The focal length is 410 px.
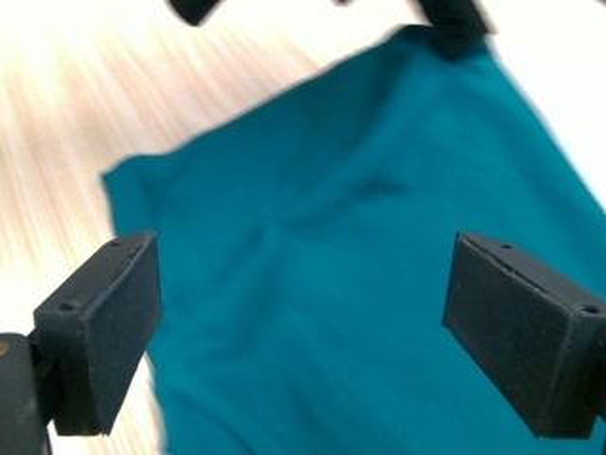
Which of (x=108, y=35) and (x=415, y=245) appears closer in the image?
(x=415, y=245)

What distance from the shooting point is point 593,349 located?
0.223 ft

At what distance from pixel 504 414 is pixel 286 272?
0.341ft

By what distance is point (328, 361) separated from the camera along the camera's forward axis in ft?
0.56

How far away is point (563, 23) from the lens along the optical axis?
336 millimetres

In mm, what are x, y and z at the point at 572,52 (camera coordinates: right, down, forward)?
(195, -128, 318)

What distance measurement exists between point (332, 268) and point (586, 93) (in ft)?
0.75

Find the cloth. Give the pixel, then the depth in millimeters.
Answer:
[319,190], 215 millimeters

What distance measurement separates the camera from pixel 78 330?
0.06 meters

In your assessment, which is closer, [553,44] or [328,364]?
[328,364]

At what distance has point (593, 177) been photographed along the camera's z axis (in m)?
0.25

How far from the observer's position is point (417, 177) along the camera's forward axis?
8.99 inches

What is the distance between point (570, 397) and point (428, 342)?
11.3cm

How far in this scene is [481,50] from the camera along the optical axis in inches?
8.57

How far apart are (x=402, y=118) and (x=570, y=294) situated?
0.18 metres

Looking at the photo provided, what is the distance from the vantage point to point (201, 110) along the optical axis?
0.24m

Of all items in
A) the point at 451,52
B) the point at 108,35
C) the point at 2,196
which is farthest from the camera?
the point at 108,35

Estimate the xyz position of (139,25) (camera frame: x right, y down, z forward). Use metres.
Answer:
(-0.113, -0.139, 0.272)
